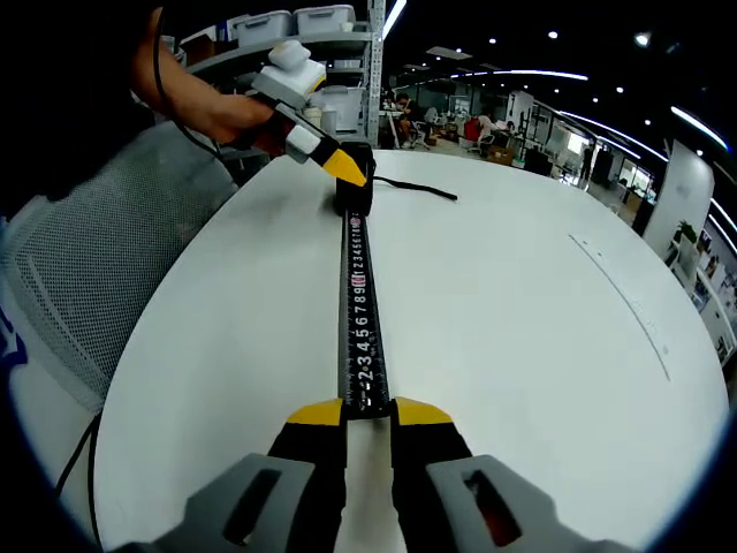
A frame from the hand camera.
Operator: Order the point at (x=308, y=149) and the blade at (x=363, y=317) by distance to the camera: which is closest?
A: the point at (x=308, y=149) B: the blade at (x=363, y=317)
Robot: B
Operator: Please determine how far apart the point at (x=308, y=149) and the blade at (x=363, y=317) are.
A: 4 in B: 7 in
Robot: B
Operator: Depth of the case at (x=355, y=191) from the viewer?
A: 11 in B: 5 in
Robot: A
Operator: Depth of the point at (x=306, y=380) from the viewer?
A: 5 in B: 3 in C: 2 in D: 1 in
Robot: A
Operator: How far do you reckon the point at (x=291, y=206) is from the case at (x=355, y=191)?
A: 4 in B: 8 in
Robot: A
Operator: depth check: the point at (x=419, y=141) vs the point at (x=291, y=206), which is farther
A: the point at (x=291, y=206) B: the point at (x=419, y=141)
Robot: B
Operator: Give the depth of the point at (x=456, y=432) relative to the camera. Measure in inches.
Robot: 3 in
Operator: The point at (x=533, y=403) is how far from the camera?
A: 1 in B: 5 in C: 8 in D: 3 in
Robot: B
